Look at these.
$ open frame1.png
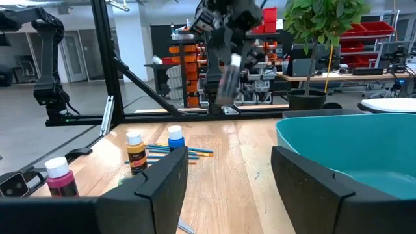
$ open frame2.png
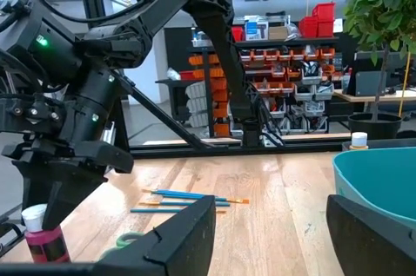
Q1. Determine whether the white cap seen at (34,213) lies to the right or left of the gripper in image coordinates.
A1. left

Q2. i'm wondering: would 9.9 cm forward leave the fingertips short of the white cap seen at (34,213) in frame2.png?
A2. yes

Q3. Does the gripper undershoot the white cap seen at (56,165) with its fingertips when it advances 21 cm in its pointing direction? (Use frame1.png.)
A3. no

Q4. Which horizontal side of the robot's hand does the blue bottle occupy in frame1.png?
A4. left

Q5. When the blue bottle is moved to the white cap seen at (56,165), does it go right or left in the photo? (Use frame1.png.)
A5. left

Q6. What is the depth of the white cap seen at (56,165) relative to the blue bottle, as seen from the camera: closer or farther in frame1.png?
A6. closer

